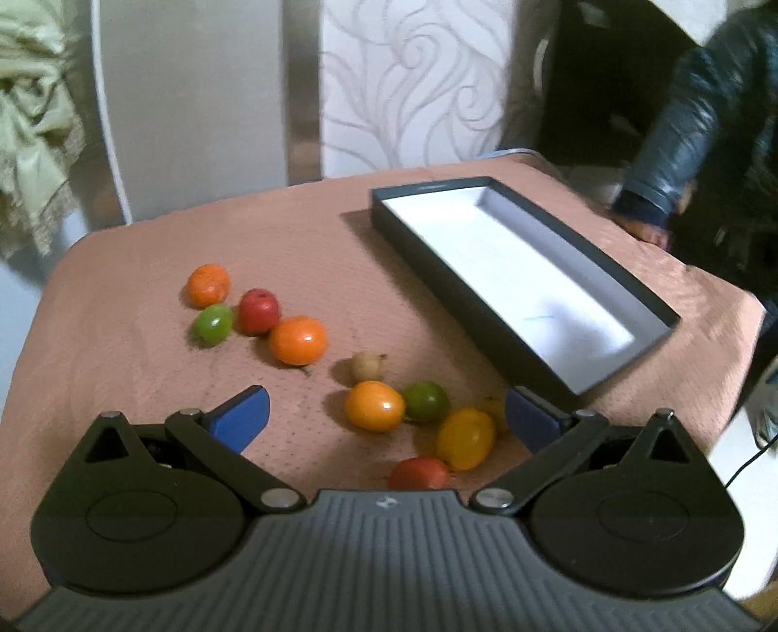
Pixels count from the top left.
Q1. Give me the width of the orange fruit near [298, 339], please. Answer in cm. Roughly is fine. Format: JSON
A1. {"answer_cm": 4}

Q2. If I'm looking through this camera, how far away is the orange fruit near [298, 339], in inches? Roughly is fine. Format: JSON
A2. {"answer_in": 9}

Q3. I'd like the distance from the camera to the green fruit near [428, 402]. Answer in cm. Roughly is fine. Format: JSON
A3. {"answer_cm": 21}

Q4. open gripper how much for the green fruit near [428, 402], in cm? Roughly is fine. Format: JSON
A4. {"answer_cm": 3}

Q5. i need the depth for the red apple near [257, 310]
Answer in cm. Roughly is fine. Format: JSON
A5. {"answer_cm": 26}

